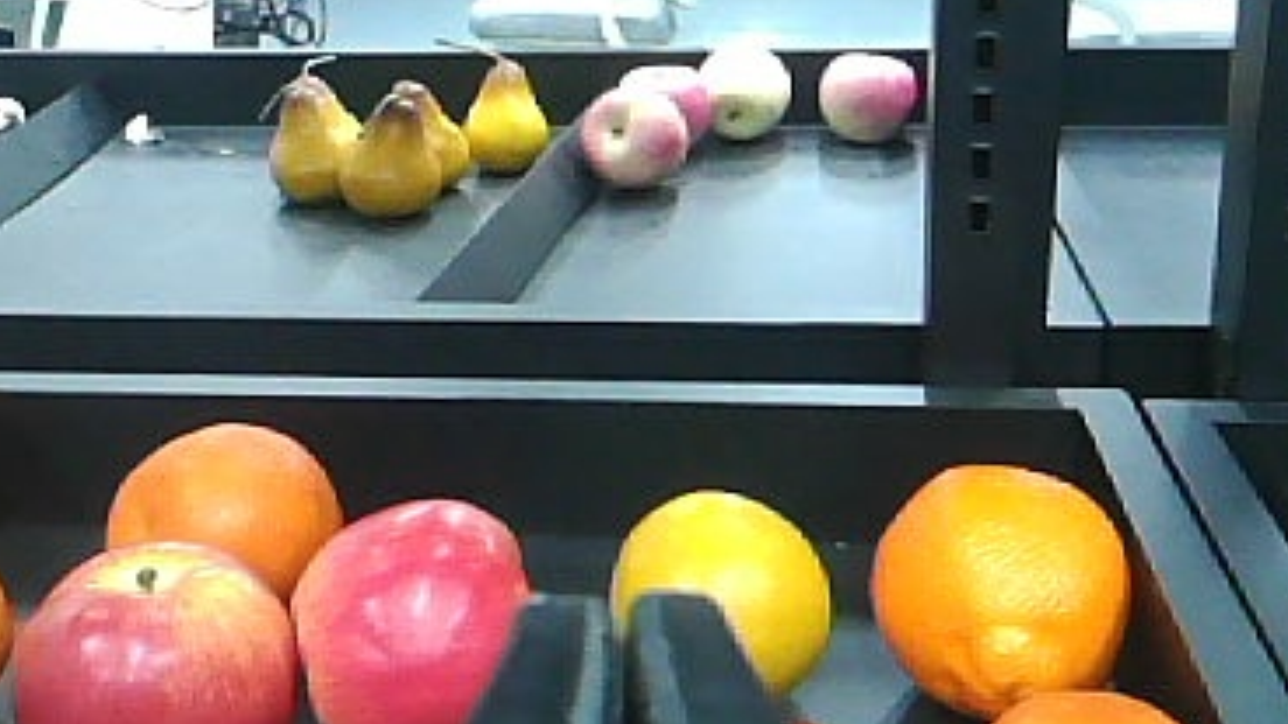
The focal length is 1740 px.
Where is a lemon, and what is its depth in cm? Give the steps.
Position in the image: (726, 547)
Edge pixels: (626, 535), (831, 625)
Apparent size = √((831 - 626)² + (625 - 535)²) = 224 px
Physical size ≈ 8.2 cm
Distance = focal length × physical size / apparent size = 1740 × 8.2 / 224 = 63.7 cm
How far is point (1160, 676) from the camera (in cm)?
59.4
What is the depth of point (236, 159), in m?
1.470
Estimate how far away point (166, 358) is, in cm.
90.2
